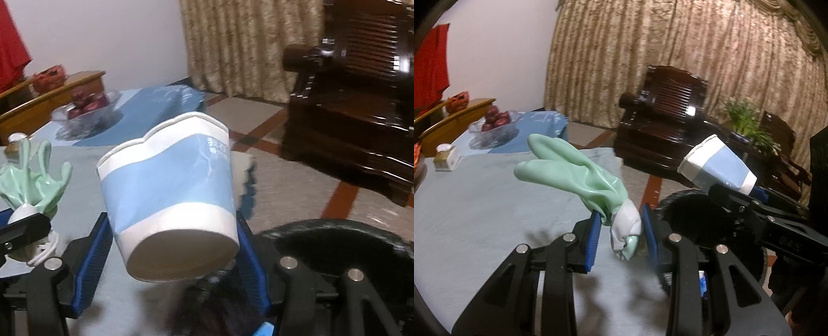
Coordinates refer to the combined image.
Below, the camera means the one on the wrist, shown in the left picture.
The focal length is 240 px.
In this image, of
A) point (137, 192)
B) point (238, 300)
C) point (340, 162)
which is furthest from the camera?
point (340, 162)

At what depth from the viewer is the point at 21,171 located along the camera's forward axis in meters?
0.148

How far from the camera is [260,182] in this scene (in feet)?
4.040

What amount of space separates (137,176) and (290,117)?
1240 millimetres

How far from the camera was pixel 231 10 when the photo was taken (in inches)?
73.89

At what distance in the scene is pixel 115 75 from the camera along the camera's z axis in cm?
193.4

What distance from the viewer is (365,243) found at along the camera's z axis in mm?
270

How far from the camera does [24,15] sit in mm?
1124

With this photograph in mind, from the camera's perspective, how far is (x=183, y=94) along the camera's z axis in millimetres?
1018

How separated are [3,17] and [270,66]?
2.097m

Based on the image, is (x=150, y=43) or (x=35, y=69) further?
(x=150, y=43)

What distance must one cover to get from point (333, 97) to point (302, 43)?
2.660 feet

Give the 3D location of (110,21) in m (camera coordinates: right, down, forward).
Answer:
(-0.801, -1.282, 1.692)

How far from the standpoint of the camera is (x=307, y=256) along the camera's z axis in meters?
0.310

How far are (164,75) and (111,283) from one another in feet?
7.789

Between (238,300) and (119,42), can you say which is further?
(119,42)

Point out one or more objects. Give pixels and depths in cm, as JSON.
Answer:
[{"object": "black trash bin", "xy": [367, 247], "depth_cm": 26.9}, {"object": "dark wooden armchair", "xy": [363, 98], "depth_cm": 116.4}, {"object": "glove", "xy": [33, 181], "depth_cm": 15.3}]

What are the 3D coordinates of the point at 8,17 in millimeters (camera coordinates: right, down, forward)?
(-1147, -892, 853)
